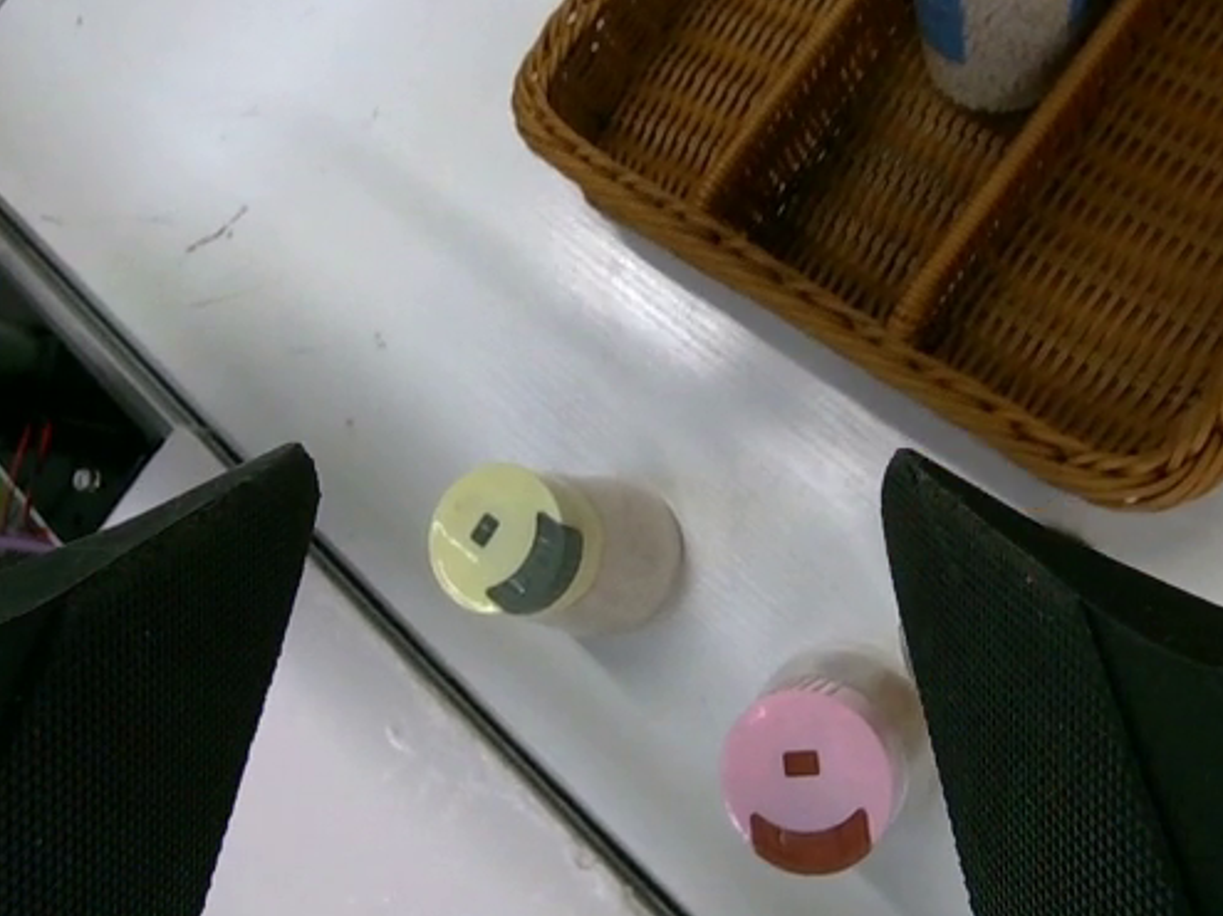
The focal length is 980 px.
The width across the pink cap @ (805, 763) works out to 5 centimeters.
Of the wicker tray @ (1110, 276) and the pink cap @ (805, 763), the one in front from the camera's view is the pink cap.
